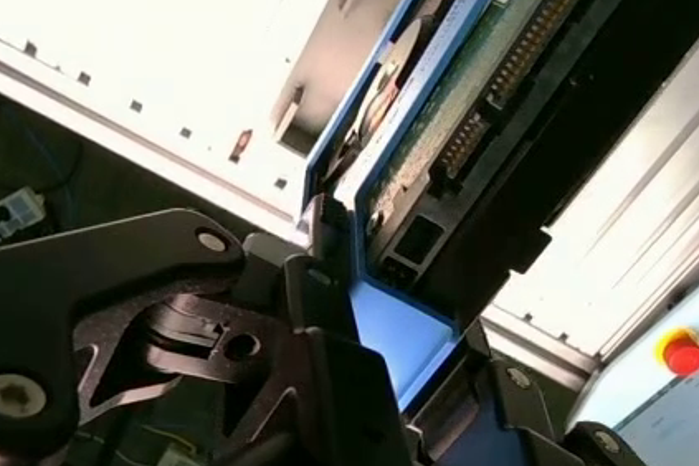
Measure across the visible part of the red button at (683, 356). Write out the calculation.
True size ≈ 3.0 cm
Edge pixels: (670, 370), (698, 342)
Size in the image = sqrt((698 - 670)^2 + (370 - 342)^2) = 40 px
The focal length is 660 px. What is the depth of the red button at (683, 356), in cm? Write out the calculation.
Depth = focal length * true size / size in the image = 660 * 3.0 / 40 = 49.5 cm
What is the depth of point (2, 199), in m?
1.404
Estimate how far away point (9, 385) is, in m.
0.070
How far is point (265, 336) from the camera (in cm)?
11.4
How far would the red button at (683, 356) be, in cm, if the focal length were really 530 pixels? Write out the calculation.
Depth = focal length * true size / size in the image = 530 * 3.0 / 40 = 39.8 cm
